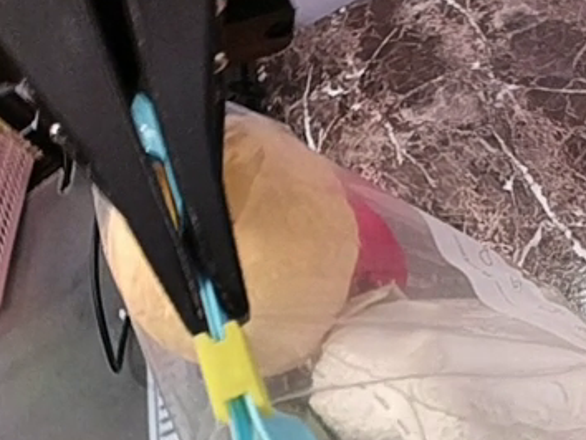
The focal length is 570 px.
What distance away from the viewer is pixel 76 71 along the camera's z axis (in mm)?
91

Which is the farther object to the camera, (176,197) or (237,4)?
(237,4)

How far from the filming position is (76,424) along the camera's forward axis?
446 millimetres

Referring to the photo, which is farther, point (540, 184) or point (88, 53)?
point (540, 184)

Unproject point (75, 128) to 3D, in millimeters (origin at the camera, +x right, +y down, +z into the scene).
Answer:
(-37, -16, 91)

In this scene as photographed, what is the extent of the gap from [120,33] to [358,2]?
50.6 cm

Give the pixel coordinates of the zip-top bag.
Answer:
(499,282)

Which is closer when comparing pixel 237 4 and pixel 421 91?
pixel 237 4

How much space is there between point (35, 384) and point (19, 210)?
30.0 centimetres

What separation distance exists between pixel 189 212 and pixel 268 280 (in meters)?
0.057

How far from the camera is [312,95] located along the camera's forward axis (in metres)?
0.507

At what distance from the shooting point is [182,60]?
0.095 meters

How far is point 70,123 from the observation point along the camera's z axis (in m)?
0.091

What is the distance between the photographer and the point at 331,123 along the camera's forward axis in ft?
1.544

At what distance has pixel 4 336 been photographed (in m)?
0.593

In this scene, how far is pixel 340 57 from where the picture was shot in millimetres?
518

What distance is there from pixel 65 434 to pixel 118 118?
44.3 centimetres

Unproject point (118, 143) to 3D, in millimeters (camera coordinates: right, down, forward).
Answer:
(-29, -13, 93)
